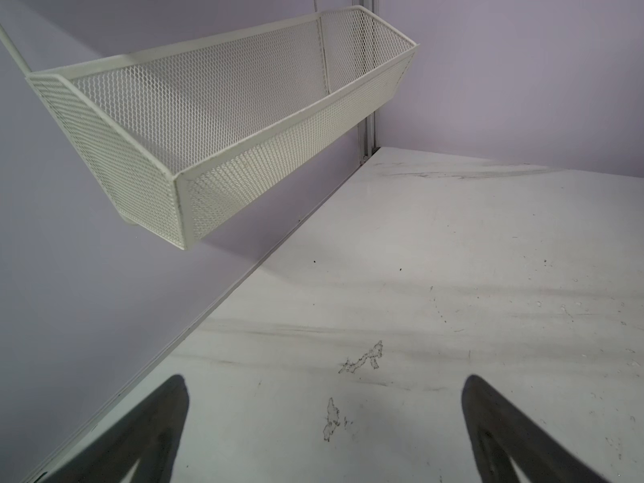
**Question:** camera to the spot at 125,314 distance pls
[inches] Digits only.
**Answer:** 11.3

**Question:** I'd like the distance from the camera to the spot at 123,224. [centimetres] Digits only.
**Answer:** 26.6

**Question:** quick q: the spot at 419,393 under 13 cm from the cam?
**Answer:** No

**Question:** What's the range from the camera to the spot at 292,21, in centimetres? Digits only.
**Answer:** 32.6

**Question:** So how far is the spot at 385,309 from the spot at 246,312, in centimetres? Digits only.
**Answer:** 15.4

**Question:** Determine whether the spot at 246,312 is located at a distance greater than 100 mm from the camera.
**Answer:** Yes

